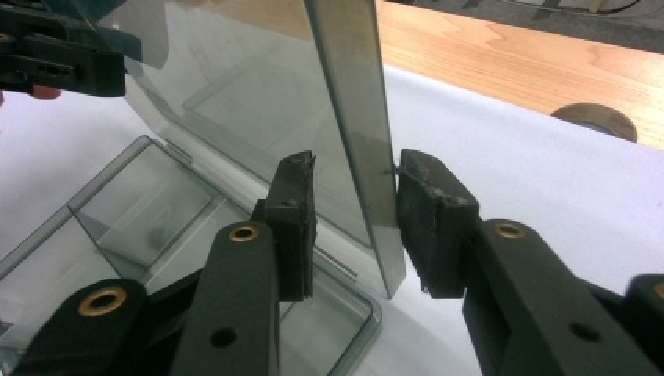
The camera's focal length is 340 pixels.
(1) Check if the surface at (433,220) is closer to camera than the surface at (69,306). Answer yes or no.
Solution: no
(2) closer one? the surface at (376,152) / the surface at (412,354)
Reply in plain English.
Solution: The nearer to the camera, of the surface at (376,152) and the surface at (412,354), is the surface at (376,152).
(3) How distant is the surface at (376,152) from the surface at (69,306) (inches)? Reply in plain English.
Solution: The distance separating the surface at (69,306) and the surface at (376,152) is roughly 2.8 inches.
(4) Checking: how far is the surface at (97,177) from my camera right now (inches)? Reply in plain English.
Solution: From where the picture was taken, the surface at (97,177) is about 8.7 inches away.
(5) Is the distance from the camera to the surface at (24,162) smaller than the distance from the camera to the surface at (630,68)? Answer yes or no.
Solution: no
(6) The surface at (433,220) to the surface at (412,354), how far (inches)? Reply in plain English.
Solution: The segment joining the surface at (433,220) and the surface at (412,354) has a length of 4.2 inches.
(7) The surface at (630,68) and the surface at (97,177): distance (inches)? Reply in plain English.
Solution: Taking depth into account, the surface at (630,68) and the surface at (97,177) are 14.5 inches apart.
